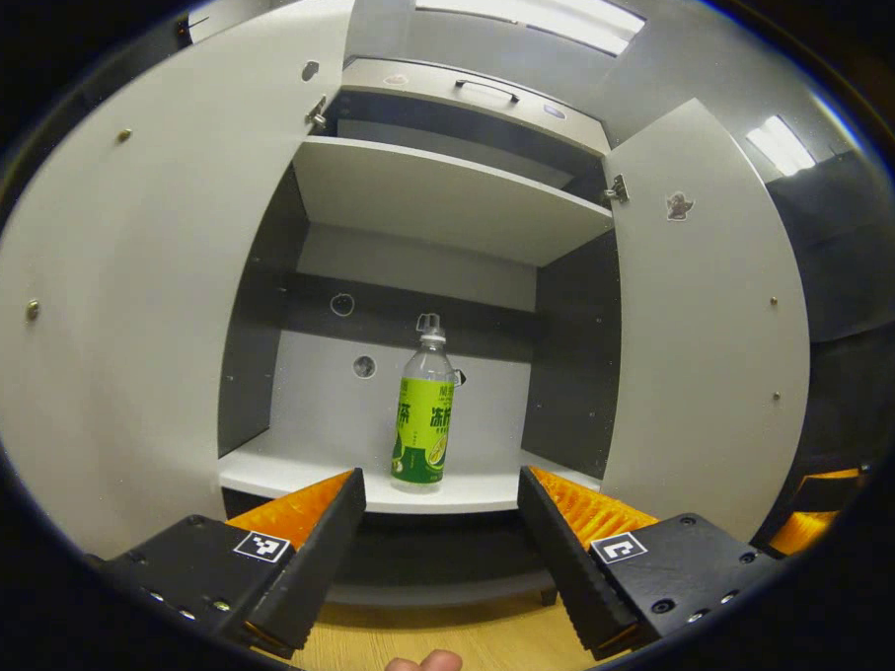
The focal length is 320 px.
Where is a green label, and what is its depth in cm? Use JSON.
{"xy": [424, 417], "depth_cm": 31.3}
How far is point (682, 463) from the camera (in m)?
0.246
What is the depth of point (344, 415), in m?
0.512
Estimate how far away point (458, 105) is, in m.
0.371
